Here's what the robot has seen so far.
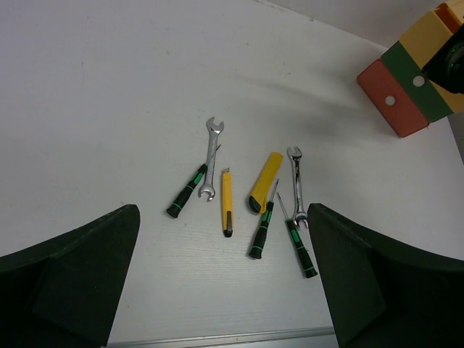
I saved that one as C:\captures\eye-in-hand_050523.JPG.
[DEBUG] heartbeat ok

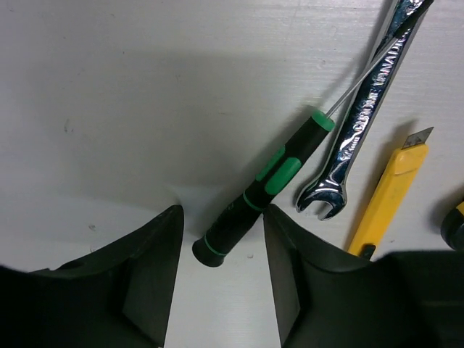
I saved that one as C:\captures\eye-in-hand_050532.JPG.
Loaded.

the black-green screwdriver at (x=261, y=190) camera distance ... 12.8 cm
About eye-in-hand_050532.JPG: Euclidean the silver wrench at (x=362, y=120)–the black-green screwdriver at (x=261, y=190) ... 5.2 cm
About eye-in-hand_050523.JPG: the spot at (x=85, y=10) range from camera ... 45.6 cm
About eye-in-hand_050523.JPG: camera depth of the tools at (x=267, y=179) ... 47.1 cm
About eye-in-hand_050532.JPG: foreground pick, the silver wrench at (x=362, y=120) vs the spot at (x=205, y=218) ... the silver wrench at (x=362, y=120)
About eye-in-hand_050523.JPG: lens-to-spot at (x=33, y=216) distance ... 33.7 cm
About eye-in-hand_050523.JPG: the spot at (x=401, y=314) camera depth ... 6.7 cm
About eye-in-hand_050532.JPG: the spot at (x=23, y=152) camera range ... 12.1 cm
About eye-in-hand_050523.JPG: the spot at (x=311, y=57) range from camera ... 64.0 cm
